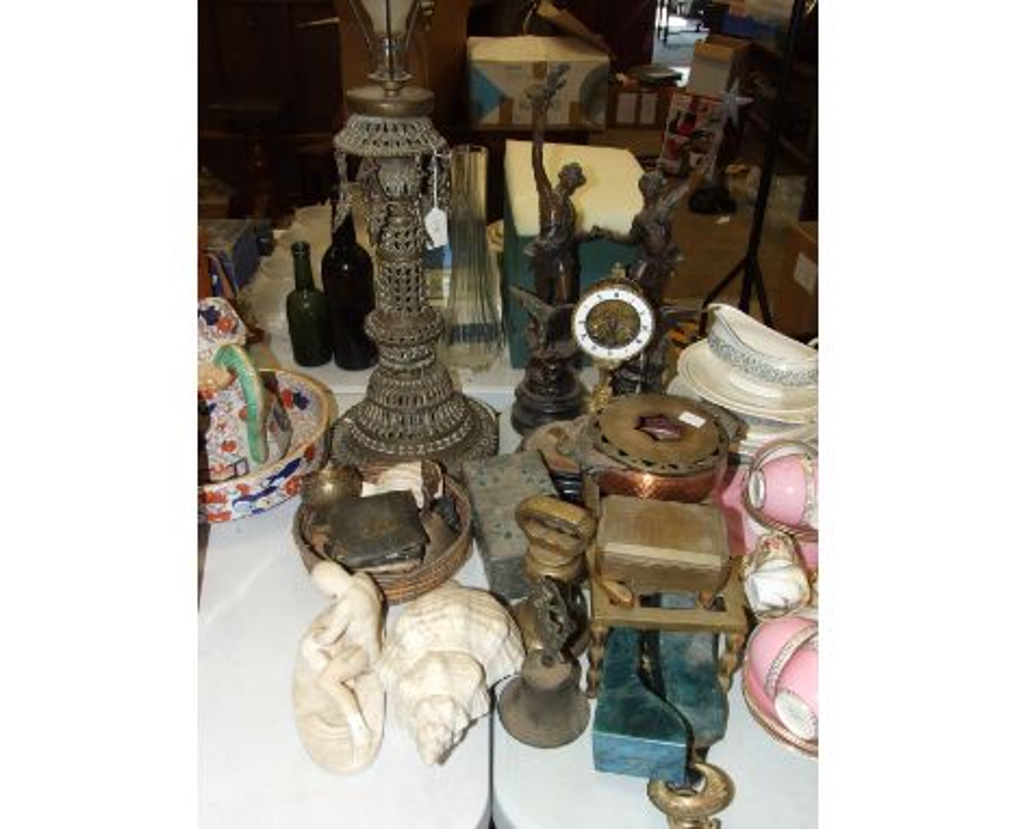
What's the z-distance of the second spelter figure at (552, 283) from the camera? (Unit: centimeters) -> 157.6
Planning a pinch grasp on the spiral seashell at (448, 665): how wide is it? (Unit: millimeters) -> 116
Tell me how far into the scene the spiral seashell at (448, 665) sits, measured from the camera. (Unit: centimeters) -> 120.2
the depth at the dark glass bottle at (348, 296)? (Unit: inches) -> 69.9
